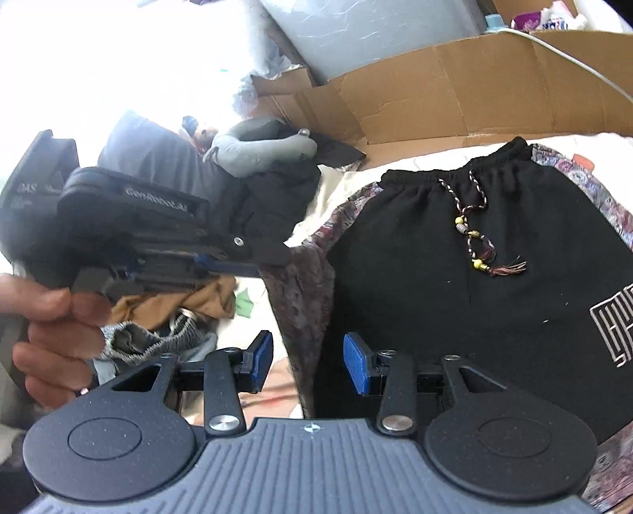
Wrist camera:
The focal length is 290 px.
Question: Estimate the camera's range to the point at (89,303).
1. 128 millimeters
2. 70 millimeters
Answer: 1. 128 millimeters

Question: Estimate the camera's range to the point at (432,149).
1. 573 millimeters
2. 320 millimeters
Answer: 1. 573 millimeters

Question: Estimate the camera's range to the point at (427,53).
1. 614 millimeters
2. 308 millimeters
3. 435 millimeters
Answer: 3. 435 millimeters

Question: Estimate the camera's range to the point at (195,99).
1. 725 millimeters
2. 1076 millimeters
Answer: 1. 725 millimeters

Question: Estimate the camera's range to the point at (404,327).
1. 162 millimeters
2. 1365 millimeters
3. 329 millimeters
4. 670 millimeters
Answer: 3. 329 millimeters

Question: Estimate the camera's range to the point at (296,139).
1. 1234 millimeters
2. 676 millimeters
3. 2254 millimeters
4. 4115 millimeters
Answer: 2. 676 millimeters

